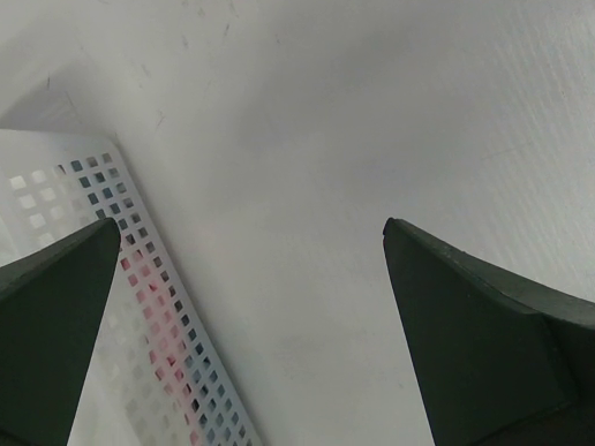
- the white perforated bin near (167, 393) left/right from fingers (millimeters; positive means left): 46
